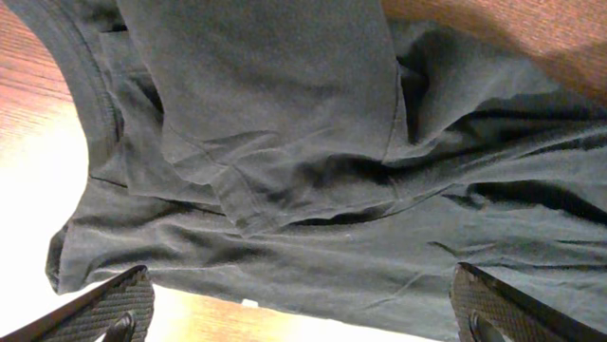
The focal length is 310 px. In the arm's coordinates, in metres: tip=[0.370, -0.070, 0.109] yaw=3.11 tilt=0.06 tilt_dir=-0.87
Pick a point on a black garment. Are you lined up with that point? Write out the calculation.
Black garment: at (336, 151)
Going straight down, the gripper lands at: (309, 163)
Error right in the image ≈ 0.014 m
Error up in the image ≈ 0.011 m
Image right, in the arm's axes = (cos(yaw), sin(yaw)) = (cos(3.11), sin(3.11)) = (-1.000, 0.032)
Image up, in the arm's axes = (-sin(yaw), cos(yaw)) = (-0.032, -1.000)
Move = error right × image right + error up × image up = 0.014 × (-1.000, 0.032) + 0.011 × (-0.032, -1.000) = (-0.014, -0.011) m
Goal = tip + move = (0.370, -0.070) + (-0.014, -0.011) = (0.356, -0.081) m
Length of the move = √((-0.014)² + (-0.011)²) = 0.018 m
Lined up (within 0.02 m)? 0.018 < 0.02, so yes
